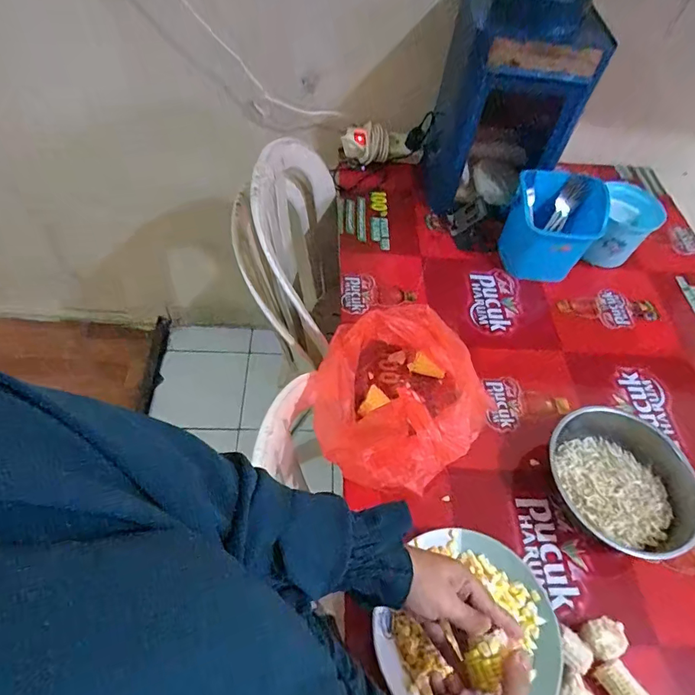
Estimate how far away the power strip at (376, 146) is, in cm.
102.0
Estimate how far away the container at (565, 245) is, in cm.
86.9
